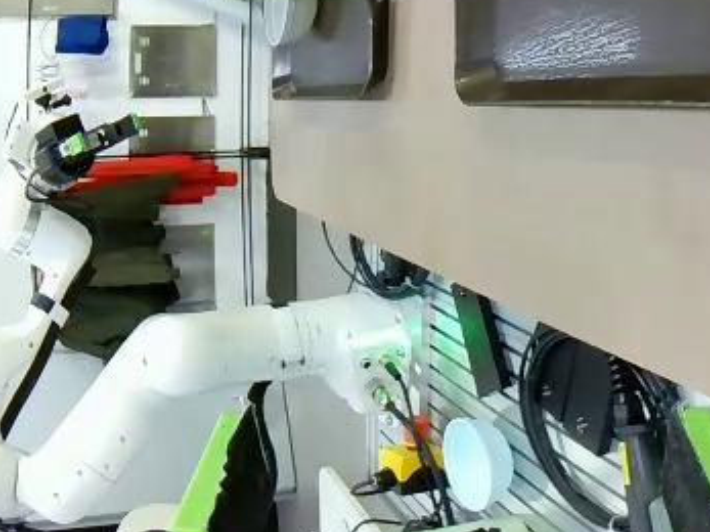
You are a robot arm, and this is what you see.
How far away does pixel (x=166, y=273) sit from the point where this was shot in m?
4.089
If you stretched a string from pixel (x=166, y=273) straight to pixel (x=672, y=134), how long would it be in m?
3.907
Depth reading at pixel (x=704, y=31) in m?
0.346
